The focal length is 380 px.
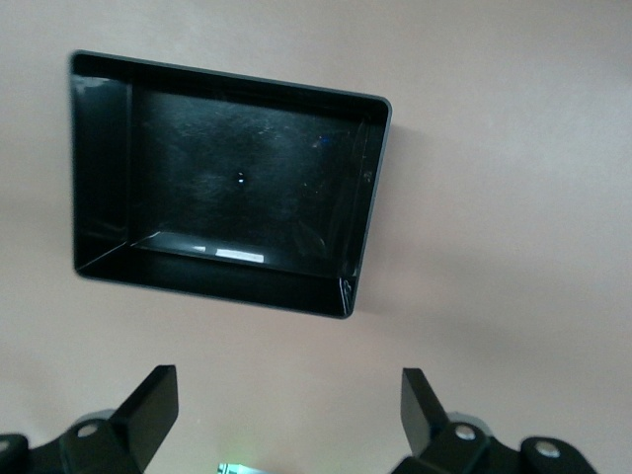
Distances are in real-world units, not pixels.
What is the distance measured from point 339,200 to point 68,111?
366 millimetres

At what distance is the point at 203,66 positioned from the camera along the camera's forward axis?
464 millimetres

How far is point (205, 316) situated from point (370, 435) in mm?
316

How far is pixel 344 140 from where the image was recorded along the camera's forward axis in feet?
1.573

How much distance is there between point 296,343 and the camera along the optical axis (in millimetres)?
557

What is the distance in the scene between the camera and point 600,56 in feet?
1.457

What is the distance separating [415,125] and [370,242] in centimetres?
15.8

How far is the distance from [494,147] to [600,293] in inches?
10.13

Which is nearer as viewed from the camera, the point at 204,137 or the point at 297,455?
the point at 204,137

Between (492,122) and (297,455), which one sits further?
(297,455)

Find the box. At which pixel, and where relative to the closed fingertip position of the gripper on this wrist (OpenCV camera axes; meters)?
(217,278), offset (-0.116, -0.009, 0.316)

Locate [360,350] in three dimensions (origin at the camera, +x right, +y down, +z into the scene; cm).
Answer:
(6.2, 16.2, 55.6)

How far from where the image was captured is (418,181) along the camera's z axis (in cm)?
48.9

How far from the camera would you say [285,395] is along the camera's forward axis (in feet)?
1.901

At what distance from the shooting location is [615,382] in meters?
0.553

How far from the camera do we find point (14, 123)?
0.492m

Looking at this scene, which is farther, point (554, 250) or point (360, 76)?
point (554, 250)

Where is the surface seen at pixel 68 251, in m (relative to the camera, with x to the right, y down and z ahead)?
(-0.353, 0.018, 0.535)
